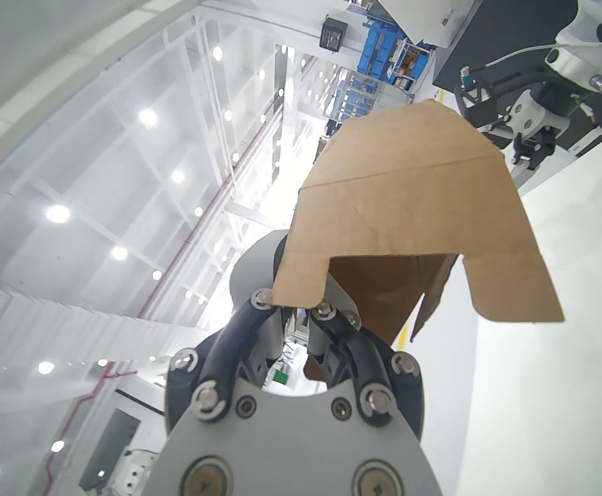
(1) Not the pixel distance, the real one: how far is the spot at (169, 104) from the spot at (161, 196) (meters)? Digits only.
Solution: 2.38
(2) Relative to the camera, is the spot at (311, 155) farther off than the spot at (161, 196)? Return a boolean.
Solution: true
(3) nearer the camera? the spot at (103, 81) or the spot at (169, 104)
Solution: spot at (103, 81)
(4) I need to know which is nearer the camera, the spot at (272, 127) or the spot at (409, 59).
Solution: spot at (409, 59)
